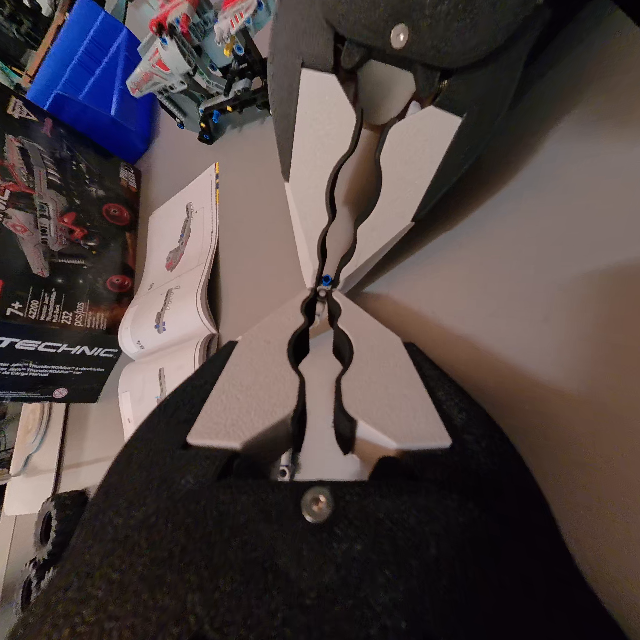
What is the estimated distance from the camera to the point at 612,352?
10.5 centimetres

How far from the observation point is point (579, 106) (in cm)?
12.8

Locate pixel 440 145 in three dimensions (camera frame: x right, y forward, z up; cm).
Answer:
(4.9, 10.8, 7.0)

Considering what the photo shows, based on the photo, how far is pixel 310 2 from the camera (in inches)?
3.63

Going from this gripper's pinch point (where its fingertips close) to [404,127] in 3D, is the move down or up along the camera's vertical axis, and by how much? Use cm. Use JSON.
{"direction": "up", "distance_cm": 6.2}

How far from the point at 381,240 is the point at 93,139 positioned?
461 millimetres

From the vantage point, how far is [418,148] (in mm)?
110

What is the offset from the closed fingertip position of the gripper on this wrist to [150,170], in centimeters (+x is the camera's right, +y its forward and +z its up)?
(-23.9, 22.7, 19.7)

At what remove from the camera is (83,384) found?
0.29m

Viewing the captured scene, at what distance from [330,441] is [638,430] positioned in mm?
128

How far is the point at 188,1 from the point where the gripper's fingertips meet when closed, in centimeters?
22.3

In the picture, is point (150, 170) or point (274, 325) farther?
point (150, 170)

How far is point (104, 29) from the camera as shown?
0.41m

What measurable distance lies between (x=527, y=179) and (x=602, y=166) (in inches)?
1.04

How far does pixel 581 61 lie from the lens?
0.432 feet

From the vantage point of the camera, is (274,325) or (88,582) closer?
(88,582)

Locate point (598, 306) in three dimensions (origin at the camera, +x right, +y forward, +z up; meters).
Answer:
(0.114, 0.110, 0.006)

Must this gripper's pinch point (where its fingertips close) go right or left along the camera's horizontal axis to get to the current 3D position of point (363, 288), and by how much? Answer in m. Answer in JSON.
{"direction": "right", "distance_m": 0.027}

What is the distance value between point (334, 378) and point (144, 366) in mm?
192

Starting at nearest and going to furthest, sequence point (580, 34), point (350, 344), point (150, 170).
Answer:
1. point (350, 344)
2. point (580, 34)
3. point (150, 170)

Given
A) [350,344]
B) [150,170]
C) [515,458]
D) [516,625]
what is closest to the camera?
[516,625]

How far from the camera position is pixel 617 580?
0.302 feet

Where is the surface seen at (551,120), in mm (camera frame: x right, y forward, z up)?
(115, 133, 99)

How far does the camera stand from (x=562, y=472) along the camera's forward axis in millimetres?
105

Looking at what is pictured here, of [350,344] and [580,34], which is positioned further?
[580,34]

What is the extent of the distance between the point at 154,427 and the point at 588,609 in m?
0.09

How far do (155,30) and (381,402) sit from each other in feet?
1.00
